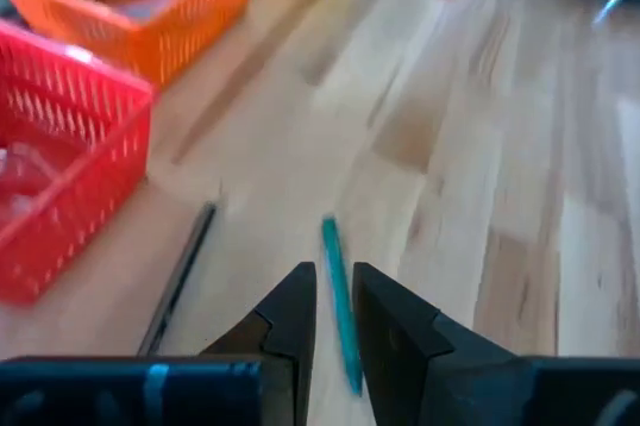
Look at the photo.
Query: Which way, left or right in the camera view, would the green pen at (337,300) need to slide to close the horizontal gap with the dark pen at (179,289)?
Result: Left
Query: To get the dark pen at (179,289) out of the picture by the longest sideways route, do I slide it left or right?
Result: Right
